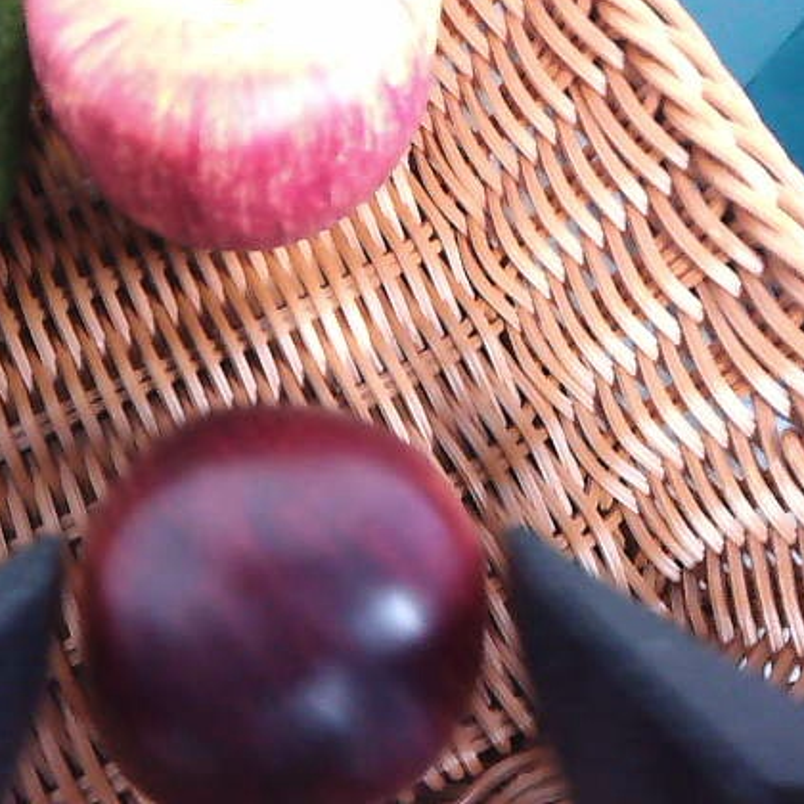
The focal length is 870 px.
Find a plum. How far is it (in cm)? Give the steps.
Pixel: (284, 621)
Endpoints: (79, 604), (485, 604)
Apparent size = 485 - 79 = 406 px
Actual size ≈ 5.5 cm
Distance = focal length * actual size / apparent size = 870 * 5.5 / 406 = 11.8 cm
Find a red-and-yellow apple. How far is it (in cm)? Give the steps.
Pixel: (238, 58)
Endpoints: (35, 67), (431, 67)
Apparent size = 431 - 35 = 396 px
Actual size ≈ 6.1 cm
Distance = focal length * actual size / apparent size = 870 * 6.1 / 396 = 13.4 cm
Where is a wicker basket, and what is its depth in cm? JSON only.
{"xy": [619, 366], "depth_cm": 16.3}
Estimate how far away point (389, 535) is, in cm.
11.5
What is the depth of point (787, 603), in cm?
14.7
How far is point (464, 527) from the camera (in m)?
0.12
